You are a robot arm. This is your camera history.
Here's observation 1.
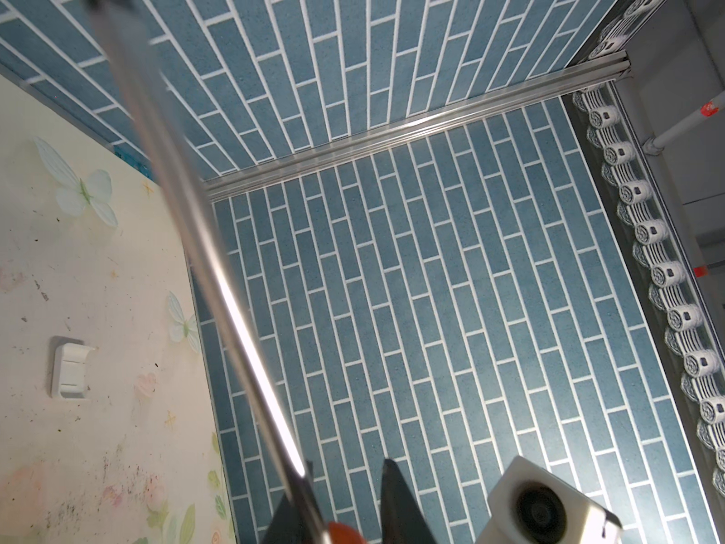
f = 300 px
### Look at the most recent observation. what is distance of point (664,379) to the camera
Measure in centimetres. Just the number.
58

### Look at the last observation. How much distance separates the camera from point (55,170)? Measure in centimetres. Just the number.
36

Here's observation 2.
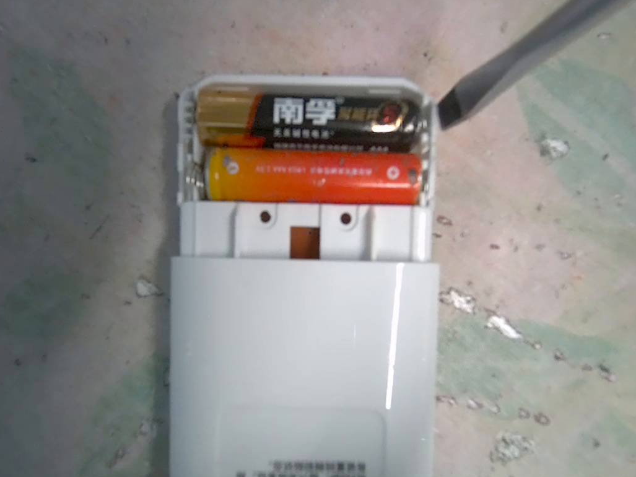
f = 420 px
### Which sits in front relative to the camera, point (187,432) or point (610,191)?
point (187,432)

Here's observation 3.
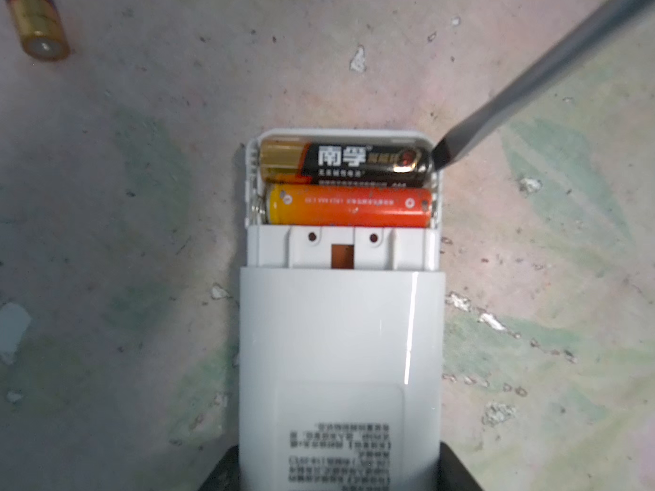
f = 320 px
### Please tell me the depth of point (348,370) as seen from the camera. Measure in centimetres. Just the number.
8

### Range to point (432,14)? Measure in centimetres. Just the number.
10

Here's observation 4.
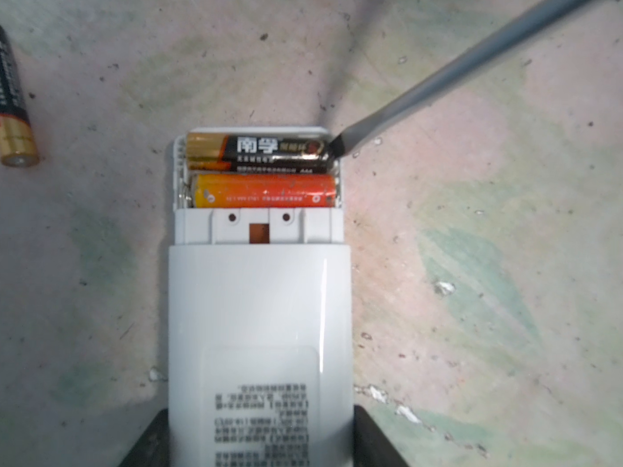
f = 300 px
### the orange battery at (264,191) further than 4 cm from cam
yes

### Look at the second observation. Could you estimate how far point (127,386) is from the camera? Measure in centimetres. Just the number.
9

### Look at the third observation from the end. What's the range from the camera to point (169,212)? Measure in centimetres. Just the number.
9

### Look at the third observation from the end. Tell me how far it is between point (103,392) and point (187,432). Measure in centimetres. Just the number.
3

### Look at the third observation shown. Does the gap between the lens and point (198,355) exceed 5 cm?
yes

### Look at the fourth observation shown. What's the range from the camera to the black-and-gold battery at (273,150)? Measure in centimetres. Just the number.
9

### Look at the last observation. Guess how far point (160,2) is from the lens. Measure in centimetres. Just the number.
10

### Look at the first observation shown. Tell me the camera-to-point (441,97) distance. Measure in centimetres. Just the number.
63

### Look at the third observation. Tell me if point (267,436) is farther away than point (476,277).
no

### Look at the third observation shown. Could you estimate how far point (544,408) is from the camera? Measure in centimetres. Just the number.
10

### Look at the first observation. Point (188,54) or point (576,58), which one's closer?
point (188,54)

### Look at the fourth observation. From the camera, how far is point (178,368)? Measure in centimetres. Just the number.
8

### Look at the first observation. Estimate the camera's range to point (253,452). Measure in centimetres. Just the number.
58

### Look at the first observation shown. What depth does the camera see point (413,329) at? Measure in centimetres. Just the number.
61

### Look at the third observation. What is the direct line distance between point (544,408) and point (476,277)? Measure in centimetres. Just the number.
4

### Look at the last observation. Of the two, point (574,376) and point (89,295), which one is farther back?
point (574,376)

